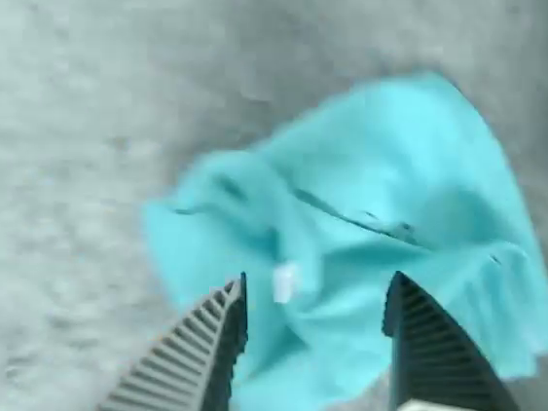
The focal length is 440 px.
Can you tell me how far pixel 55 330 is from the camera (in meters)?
0.230

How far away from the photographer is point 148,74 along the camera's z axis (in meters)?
0.222

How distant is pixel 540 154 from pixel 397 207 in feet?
0.277

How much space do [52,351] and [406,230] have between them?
196 mm

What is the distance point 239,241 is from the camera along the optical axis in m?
0.225

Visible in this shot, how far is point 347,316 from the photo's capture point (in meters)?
0.228

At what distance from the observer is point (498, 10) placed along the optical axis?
227mm

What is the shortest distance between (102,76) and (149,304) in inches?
4.60

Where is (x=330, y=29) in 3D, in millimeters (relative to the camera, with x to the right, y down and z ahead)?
(29, -88, 224)

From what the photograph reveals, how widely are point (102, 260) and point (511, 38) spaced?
0.241 meters

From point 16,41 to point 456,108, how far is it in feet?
0.719

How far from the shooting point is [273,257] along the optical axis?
0.742ft

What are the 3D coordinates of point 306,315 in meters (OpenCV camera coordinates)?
(0.017, 0.057, 0.226)

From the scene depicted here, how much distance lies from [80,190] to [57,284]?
0.050 meters

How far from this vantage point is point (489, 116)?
0.232m

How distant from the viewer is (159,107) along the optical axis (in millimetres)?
223

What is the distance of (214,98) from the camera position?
0.224 metres

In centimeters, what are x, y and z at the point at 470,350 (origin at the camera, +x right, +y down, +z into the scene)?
(4.2, 3.1, 9.3)
